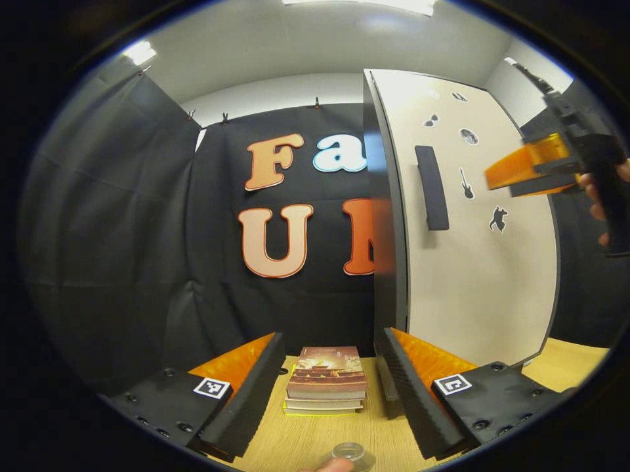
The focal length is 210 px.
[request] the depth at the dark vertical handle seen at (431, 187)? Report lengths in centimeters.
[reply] 27.9 centimeters.
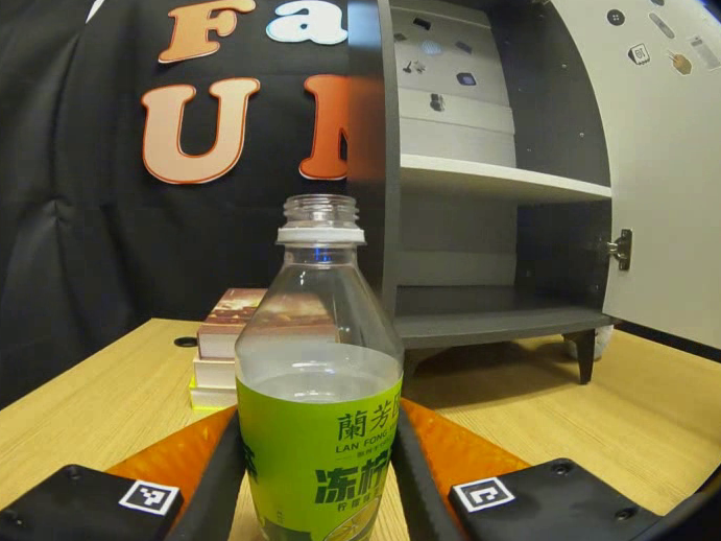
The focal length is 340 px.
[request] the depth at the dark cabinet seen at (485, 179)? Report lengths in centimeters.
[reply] 35.9 centimeters.
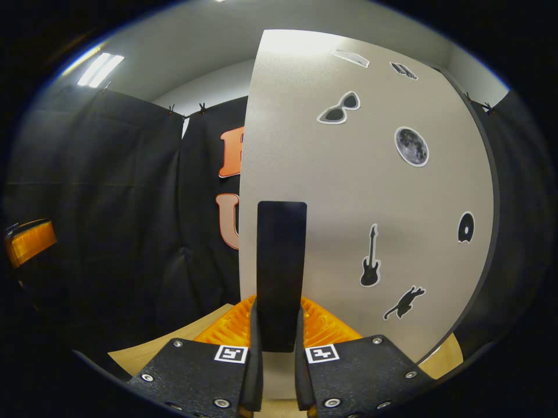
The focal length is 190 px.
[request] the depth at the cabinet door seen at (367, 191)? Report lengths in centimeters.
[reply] 15.7 centimeters.
